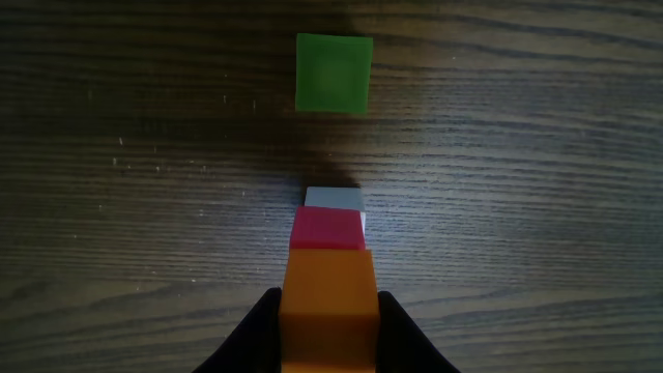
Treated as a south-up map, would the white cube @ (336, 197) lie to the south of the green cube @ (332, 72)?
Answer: no
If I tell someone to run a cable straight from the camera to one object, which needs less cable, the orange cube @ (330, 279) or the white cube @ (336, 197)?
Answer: the orange cube
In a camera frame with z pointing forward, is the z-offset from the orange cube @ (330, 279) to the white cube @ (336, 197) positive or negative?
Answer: positive
